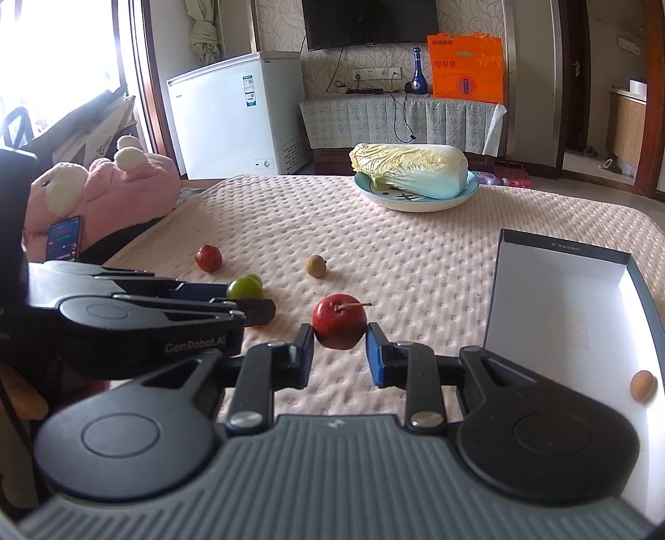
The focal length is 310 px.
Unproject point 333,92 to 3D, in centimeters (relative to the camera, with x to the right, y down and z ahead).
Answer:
(-3.1, -118.1, 201.8)

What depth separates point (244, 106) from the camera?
1.635m

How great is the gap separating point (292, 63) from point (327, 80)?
0.314m

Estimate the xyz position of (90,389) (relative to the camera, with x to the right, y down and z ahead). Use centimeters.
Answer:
(-13.1, 7.1, 11.2)

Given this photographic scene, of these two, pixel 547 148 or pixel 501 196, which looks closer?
pixel 501 196

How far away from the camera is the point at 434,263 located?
33.1cm

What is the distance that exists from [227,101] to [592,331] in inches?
77.83

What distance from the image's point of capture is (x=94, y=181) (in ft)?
1.343

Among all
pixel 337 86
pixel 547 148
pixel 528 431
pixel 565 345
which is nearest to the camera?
pixel 528 431

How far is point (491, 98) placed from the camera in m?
1.337

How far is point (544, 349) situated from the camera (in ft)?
0.672

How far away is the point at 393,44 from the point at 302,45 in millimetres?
672

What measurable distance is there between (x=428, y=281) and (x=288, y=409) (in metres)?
0.186

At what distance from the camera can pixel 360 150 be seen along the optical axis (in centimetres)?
49.4

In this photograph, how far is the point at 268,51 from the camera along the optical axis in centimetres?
148.5

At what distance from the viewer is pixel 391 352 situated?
3.87 inches

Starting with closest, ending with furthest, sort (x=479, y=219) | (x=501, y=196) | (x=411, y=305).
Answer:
(x=411, y=305) < (x=479, y=219) < (x=501, y=196)

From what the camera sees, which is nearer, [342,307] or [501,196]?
[342,307]

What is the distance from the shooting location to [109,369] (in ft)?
0.271

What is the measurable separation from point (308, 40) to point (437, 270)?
2131 millimetres

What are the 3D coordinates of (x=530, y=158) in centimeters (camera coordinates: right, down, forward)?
(131.9, -66.4, 173.7)

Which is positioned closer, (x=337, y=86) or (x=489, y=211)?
(x=489, y=211)

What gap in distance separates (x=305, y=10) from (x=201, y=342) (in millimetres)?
2309
